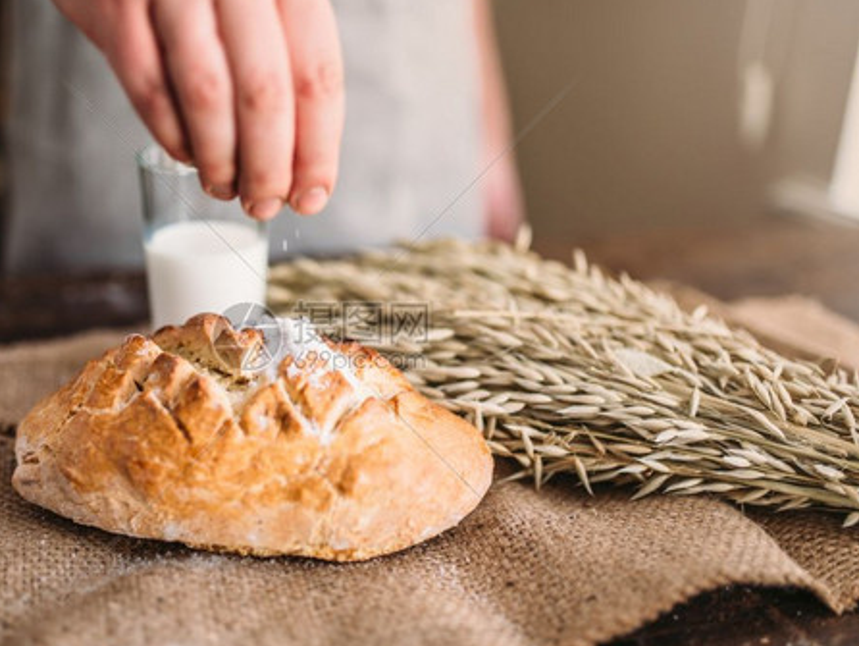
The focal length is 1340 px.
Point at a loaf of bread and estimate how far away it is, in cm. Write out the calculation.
Position in the image: (251, 446)
Opposite edges: (20, 427), (490, 465)
Apparent span = √((490 − 20)² + (465 − 427)²) = 472 px
Physical span ≈ 21.8 cm
Distance = focal length × physical span ÷ apparent span = 1340 × 21.8 ÷ 472 = 61.9 cm
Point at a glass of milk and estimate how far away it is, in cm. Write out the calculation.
Position in the image: (195, 243)
Opposite edges: (149, 147), (226, 309)
Apparent span = √((226 − 149)² + (309 − 147)²) = 179 px
Physical span ≈ 10.5 cm
Distance = focal length × physical span ÷ apparent span = 1340 × 10.5 ÷ 179 = 78.6 cm
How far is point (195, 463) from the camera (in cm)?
61.0
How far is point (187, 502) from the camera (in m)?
0.610
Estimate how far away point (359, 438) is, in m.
0.618
